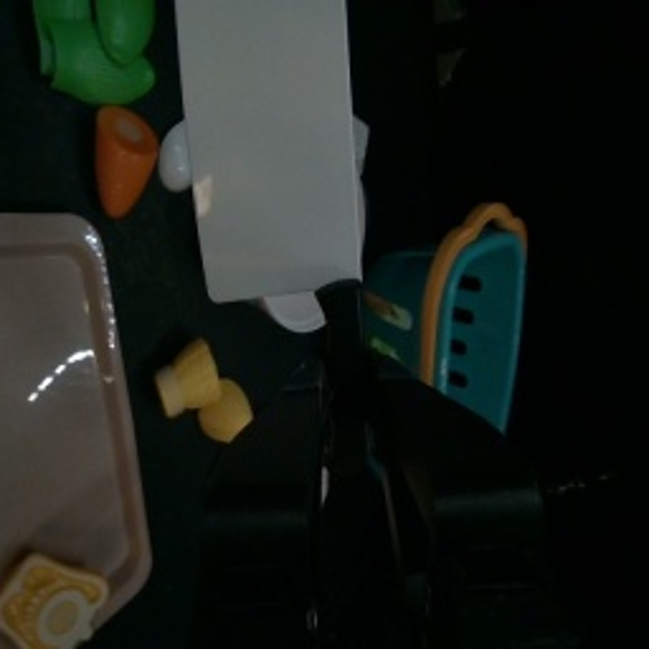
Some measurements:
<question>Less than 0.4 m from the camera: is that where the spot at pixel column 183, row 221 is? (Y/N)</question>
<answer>Y.</answer>
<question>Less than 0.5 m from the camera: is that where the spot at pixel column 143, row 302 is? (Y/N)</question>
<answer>Y.</answer>
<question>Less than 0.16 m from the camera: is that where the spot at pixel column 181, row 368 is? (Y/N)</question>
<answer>N.</answer>
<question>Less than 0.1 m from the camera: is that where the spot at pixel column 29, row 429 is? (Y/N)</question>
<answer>N.</answer>
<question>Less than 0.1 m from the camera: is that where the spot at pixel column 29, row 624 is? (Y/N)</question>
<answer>N.</answer>
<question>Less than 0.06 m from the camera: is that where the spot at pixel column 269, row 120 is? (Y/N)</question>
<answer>N.</answer>
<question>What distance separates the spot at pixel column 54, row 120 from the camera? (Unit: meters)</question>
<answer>Approx. 0.230 m.</answer>
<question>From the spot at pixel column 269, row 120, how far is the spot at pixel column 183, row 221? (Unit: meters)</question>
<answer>Approx. 0.209 m.</answer>
